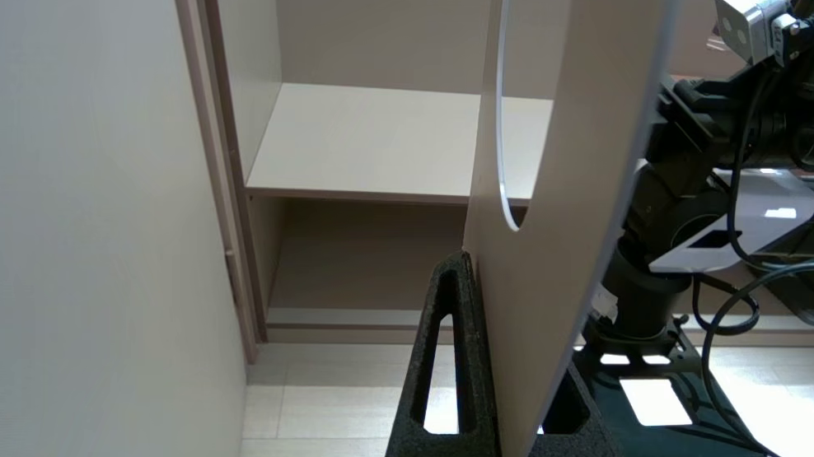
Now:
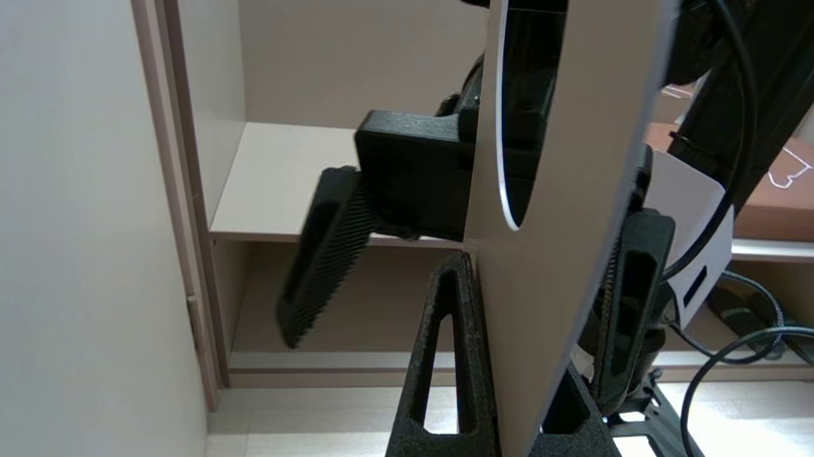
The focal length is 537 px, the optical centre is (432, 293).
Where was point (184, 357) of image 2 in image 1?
[224, 308]
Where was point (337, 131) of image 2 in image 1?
[371, 91]
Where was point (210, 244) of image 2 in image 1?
[246, 199]
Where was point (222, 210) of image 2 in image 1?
[258, 166]
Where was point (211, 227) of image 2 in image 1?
[247, 183]
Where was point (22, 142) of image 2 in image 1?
[67, 80]
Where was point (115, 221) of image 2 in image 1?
[156, 167]
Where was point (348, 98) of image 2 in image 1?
[381, 56]
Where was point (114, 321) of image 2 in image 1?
[156, 262]
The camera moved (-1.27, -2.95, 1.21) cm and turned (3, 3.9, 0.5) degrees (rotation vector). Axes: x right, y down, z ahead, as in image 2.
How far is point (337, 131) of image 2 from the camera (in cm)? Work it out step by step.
Same point in image 1: (371, 91)
Lens distortion: small
Without the rotation = (371, 91) rotated by (-3, -3.9, -0.5) degrees = (333, 121)
Disparity in y = 121 - 131 = -10 px
Pixels from centre = 121 - 293 = -172 px
Depth = (focal length * move down - pixels from centre * move ahead) / disparity = (537 * (-2.95) - (-172) * 1.21) / (-10) = (-1584.15 - (-208.12)) / (-10) = -1376.03 / (-10) = 137.6 cm
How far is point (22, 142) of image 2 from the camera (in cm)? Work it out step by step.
Same point in image 1: (67, 80)
Lens distortion: too large to triangulate
Depth: about 36.7 cm
